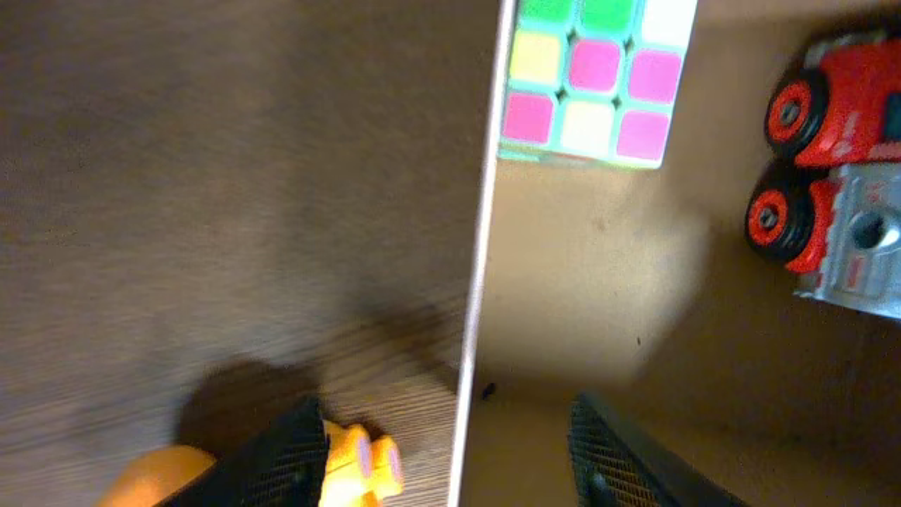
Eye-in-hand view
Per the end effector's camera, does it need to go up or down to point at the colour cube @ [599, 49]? up
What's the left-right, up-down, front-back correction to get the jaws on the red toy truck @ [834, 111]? right 14.2 cm / up 4.6 cm / forward 10.4 cm
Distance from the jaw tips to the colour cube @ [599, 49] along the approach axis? 9.6 cm
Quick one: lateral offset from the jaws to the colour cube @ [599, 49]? right 5.0 cm
